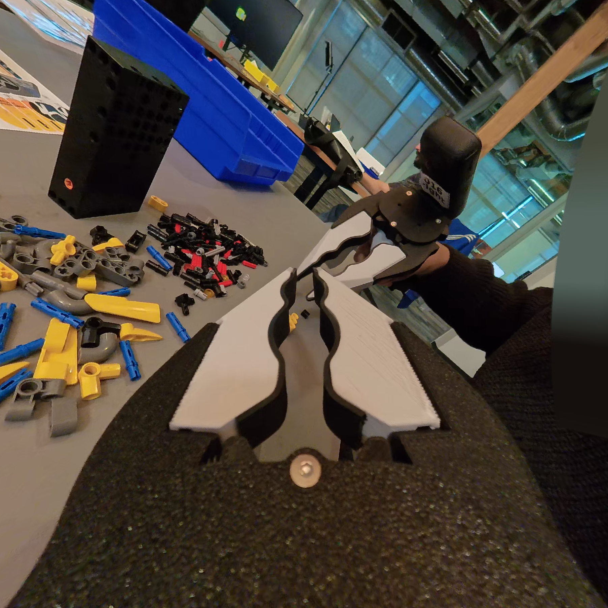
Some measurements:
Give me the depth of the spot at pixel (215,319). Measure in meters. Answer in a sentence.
The camera sees the spot at pixel (215,319) at a depth of 0.214 m.
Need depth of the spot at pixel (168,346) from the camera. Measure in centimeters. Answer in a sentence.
Looking through the camera, the spot at pixel (168,346) is about 17.3 cm away.
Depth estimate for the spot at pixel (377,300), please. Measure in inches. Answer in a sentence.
The distance from the camera to the spot at pixel (377,300) is 115.0 in.
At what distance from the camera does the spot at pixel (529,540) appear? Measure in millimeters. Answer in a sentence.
Along the camera's viewing axis, the spot at pixel (529,540) is 47 mm out.
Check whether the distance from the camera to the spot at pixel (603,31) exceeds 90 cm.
yes
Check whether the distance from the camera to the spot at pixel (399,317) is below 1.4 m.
no
